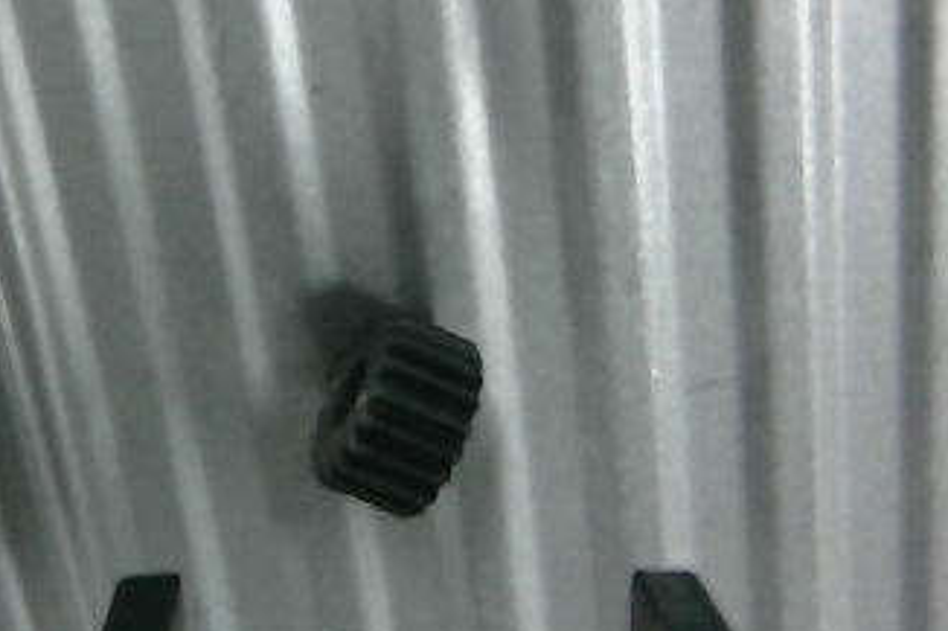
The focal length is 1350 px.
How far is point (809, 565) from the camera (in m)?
0.179
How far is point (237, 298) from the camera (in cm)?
16.3
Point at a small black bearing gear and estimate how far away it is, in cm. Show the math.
Pixel: (405, 391)
Edges: (365, 499), (434, 326)
Apparent span = sqrt((434 - 365)^2 + (499 - 326)^2) = 186 px
Physical span ≈ 2.1 cm
Depth = focal length * physical span / apparent span = 1350 * 2.1 / 186 = 15.2 cm
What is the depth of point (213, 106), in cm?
15.5
